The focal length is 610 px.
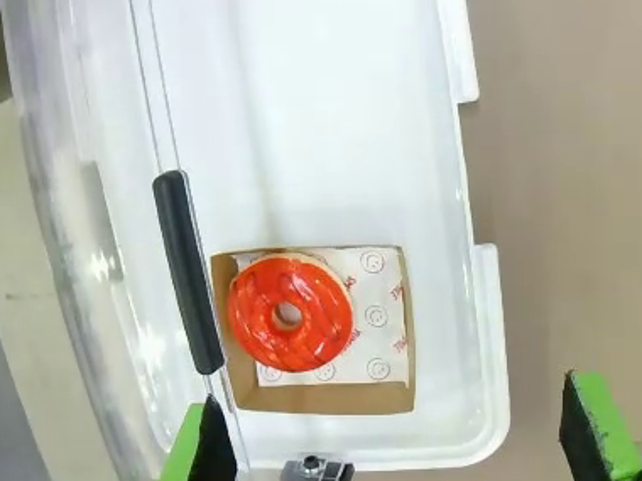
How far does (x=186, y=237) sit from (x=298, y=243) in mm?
200

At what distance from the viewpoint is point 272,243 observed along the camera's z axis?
462 millimetres

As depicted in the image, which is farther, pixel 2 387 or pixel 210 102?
pixel 2 387

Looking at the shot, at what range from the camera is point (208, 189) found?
0.462 metres

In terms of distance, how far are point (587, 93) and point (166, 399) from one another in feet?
1.369

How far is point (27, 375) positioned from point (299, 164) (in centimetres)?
159.1

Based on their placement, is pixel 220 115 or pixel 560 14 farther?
pixel 220 115

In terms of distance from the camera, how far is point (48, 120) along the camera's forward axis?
0.922 ft

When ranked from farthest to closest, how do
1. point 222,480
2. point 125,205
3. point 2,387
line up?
point 2,387, point 125,205, point 222,480

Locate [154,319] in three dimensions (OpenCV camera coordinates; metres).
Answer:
(-0.139, 0.067, 0.499)

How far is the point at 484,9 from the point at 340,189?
16.4cm

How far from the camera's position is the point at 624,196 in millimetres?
403

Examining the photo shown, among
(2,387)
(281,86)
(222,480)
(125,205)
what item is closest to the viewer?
(222,480)

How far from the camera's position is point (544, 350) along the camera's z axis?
446 millimetres

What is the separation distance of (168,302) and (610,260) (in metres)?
0.349

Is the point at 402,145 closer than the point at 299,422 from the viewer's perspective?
Yes

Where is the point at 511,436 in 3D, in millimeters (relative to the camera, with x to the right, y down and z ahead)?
(155, 162, 471)

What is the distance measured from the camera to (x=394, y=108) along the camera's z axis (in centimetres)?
41.7

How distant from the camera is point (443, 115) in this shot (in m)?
0.407

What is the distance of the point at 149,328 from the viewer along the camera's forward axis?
501 mm

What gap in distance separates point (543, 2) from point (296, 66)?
0.179 m

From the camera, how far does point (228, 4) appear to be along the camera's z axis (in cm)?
41.9

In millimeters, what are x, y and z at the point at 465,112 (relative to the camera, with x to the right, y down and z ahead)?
(100, -89, 413)
